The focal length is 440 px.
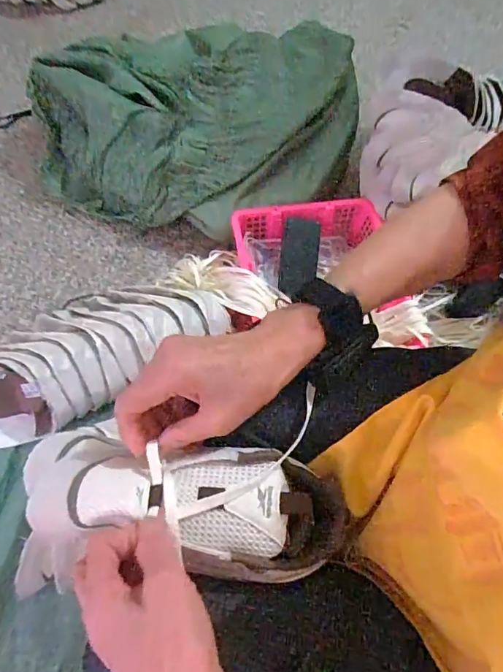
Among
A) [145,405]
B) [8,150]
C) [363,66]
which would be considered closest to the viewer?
[145,405]

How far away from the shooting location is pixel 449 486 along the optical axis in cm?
27.4

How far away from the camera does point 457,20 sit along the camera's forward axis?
115.4 centimetres

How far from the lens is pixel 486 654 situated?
0.739 feet

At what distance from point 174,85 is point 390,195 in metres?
0.502

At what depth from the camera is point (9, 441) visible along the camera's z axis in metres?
0.770

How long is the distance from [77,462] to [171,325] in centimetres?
42.8

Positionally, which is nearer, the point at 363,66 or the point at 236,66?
the point at 236,66

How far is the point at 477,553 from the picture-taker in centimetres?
24.6

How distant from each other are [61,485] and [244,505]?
135mm

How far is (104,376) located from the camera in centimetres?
74.2

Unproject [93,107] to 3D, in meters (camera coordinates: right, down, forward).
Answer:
(-0.335, -0.485, 0.952)

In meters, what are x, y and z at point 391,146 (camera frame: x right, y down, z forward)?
(0.270, -0.364, 0.840)

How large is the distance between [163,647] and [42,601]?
0.601m

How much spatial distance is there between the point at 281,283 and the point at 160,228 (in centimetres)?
29.0

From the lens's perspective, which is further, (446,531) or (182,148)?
(182,148)

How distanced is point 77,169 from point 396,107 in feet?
2.300

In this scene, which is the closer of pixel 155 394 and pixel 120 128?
pixel 155 394

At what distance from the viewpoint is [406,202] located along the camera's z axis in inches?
34.02

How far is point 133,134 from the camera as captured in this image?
0.909 m

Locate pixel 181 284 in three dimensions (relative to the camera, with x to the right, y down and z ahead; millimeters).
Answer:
(-144, -106, 918)

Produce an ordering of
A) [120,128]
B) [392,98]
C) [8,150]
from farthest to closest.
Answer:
[8,150]
[120,128]
[392,98]

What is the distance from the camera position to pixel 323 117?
862mm
